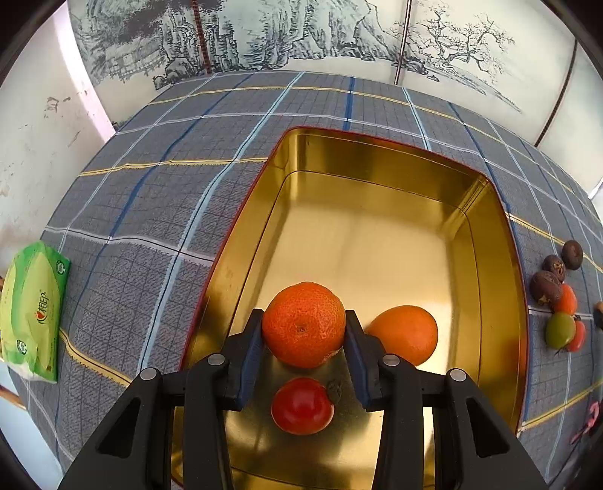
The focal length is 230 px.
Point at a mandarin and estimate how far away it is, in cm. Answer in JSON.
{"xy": [303, 324], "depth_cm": 9.5}
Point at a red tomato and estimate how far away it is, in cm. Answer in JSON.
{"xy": [302, 406], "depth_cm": 9.0}
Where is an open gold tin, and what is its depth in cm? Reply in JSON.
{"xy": [377, 151], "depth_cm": 16.1}
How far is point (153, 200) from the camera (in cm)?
19.0
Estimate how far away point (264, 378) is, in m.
0.121
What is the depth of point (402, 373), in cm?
6.5
